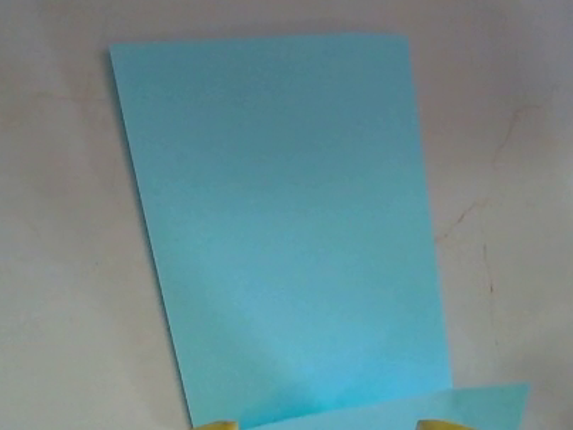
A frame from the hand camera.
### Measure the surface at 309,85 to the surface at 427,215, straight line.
3 in

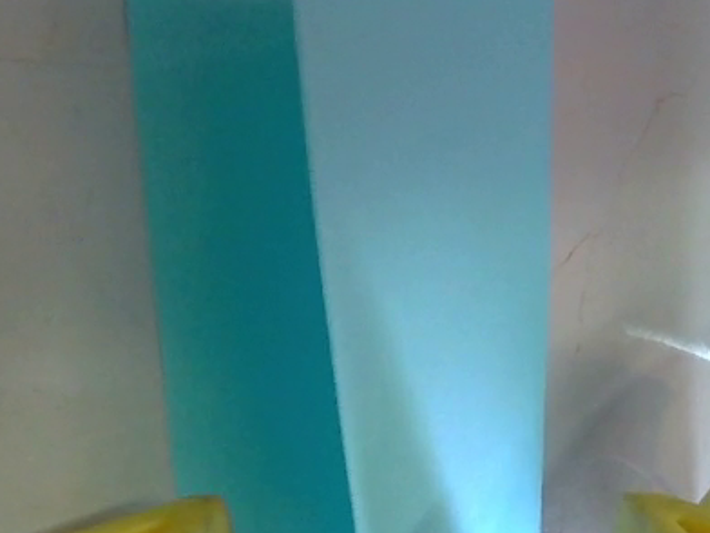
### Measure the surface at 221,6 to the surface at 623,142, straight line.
5 in

